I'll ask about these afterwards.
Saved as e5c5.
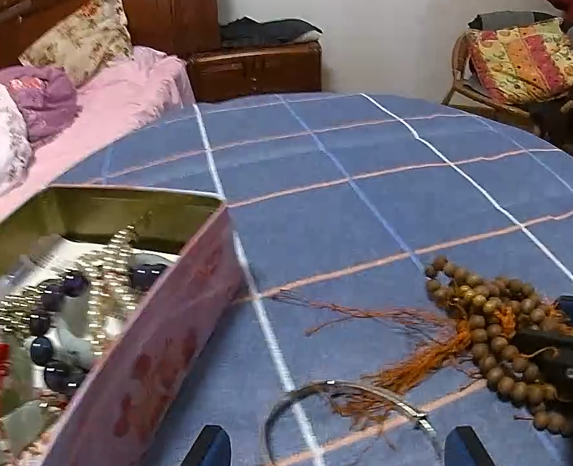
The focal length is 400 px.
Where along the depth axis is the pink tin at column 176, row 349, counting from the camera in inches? Approximately 6.1 inches.
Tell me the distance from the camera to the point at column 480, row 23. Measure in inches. Approximately 51.6 inches.
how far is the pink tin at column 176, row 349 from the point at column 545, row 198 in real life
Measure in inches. Approximately 11.2 inches.
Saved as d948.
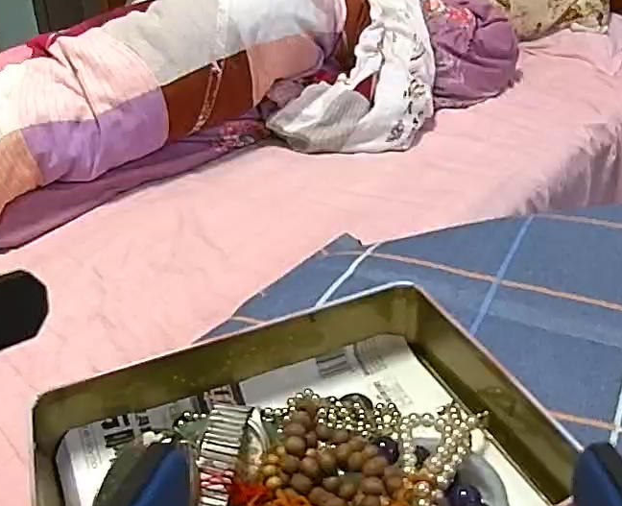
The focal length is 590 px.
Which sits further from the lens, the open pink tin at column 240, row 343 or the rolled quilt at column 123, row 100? The rolled quilt.
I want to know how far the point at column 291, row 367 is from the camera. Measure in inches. Approximately 11.7 inches.
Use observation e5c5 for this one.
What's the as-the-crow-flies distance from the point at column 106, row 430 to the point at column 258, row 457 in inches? Approximately 2.3 inches.
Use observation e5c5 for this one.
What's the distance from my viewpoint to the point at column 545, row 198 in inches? Approximately 10.7 inches.
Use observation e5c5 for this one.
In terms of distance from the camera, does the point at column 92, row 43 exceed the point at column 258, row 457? Yes.
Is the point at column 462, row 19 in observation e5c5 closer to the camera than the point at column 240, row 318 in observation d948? No.
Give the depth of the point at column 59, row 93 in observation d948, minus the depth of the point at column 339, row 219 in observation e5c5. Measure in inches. 23.7 inches.
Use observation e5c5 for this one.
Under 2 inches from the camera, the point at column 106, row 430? No.
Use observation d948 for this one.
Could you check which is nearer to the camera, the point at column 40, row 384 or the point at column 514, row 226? The point at column 514, row 226.
